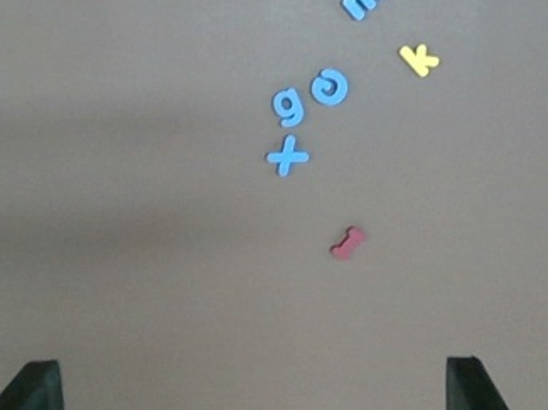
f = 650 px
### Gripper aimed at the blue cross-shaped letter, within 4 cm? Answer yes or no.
Yes.

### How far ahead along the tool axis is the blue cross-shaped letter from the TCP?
43.3 cm.

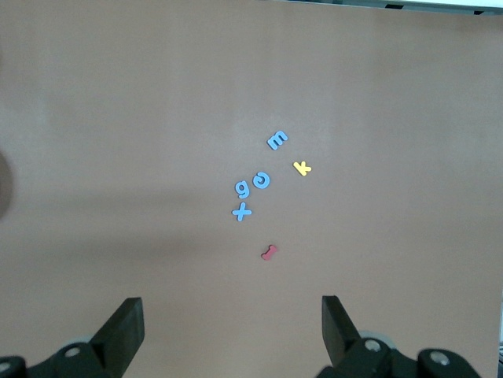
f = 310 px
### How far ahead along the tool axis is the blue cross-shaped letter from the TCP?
44.0 cm.

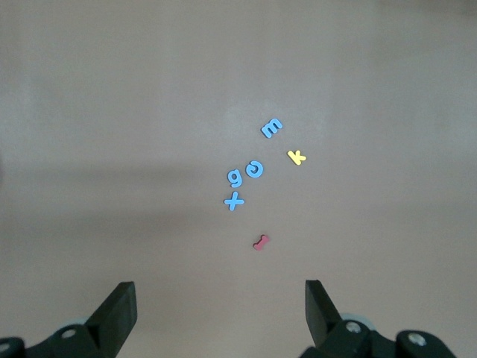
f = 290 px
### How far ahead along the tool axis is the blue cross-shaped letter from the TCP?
39.4 cm.

